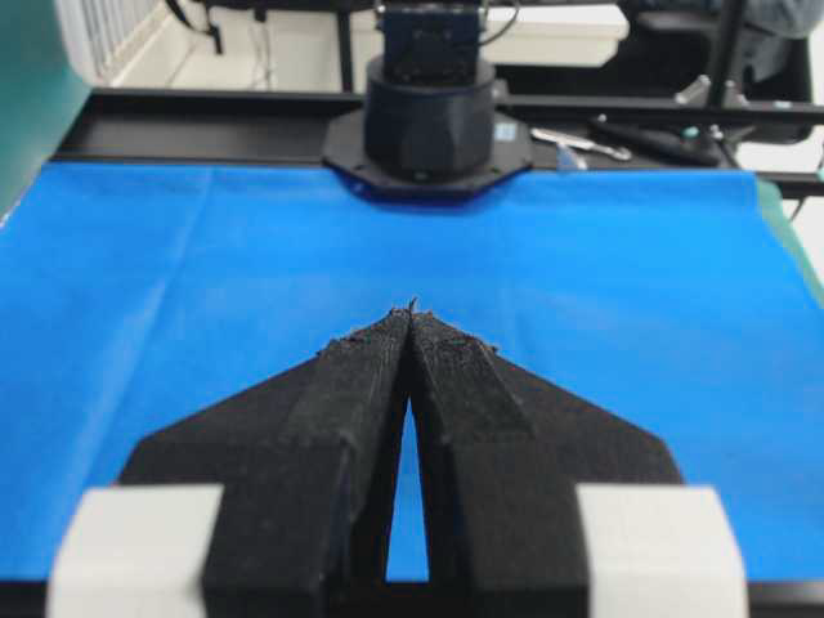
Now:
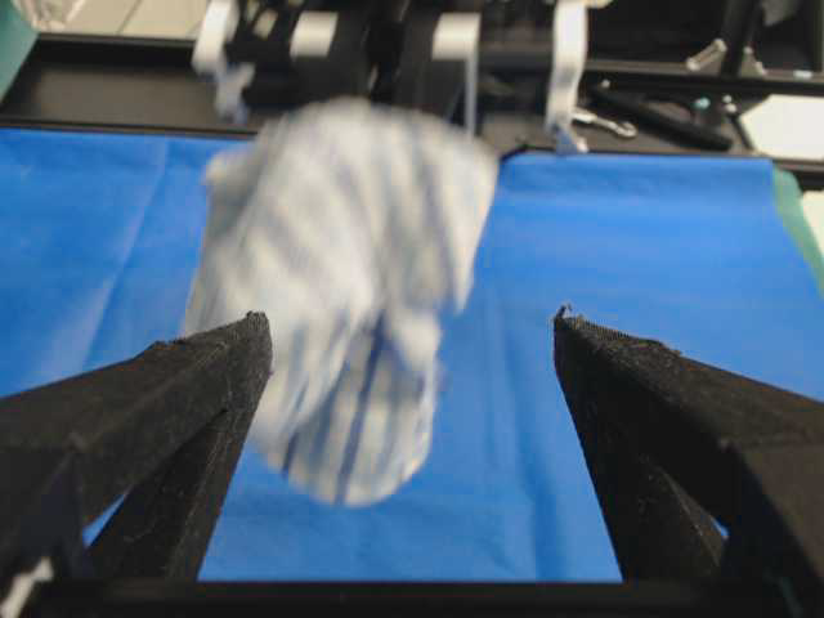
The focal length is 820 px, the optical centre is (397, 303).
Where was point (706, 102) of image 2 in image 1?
[694, 130]
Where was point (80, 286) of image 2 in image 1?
[139, 284]
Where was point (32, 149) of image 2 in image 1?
[91, 180]
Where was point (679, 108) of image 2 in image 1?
[670, 136]
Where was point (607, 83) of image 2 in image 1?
[603, 116]
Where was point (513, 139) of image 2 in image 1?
[519, 160]
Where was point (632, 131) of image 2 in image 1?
[628, 155]
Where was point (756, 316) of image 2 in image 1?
[742, 296]
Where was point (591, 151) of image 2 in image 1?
[590, 168]
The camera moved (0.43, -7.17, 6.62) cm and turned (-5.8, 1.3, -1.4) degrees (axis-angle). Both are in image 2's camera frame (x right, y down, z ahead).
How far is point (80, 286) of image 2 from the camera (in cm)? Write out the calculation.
Match in image 1: (139, 284)
Lens distortion: small
Corrected for the turn = (139, 284) rotated by (5.8, -1.3, 1.4) degrees = (118, 193)
Disparity in y = 193 - 286 = -93 px
Pixels from centre = 193 - 303 = -110 px
Depth = (focal length * move down - pixels from centre * move ahead) / disparity = (820 * (-7.17) - (-110) * 6.62) / (-93) = (-5879.4 - (-728.2)) / (-93) = -5151.2 / (-93) = 55.4 cm
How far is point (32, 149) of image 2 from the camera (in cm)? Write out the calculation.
Match in image 1: (91, 180)
Lens distortion: small
Corrected for the turn = (91, 180) rotated by (5.8, -1.3, 1.4) degrees = (67, 84)
Disparity in y = 84 - 149 = -65 px
Pixels from centre = 84 - 303 = -219 px
Depth = (focal length * move down - pixels from centre * move ahead) / disparity = (820 * (-7.17) - (-219) * 6.62) / (-65) = (-5879.4 - (-1449.78)) / (-65) = -4429.62 / (-65) = 68.1 cm
